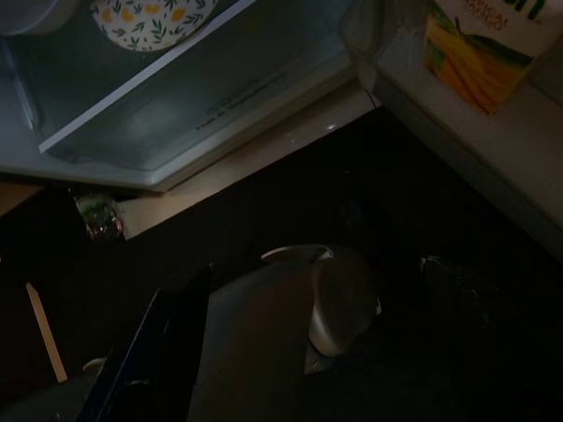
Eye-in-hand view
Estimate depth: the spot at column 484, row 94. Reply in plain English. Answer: The z-distance from the camera to the spot at column 484, row 94 is 11.0 inches.
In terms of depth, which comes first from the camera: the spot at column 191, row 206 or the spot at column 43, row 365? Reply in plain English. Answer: Of the spot at column 191, row 206 and the spot at column 43, row 365, the lower depth value goes to the spot at column 191, row 206.
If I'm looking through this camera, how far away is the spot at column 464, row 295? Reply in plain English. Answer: In this image, the depth of the spot at column 464, row 295 is roughly 3.4 inches.
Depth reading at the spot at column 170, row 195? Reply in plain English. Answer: From the viewpoint of this photo, the spot at column 170, row 195 is 32.1 inches away.
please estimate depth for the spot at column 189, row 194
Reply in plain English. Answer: The photo places the spot at column 189, row 194 at a depth of 31.6 inches.
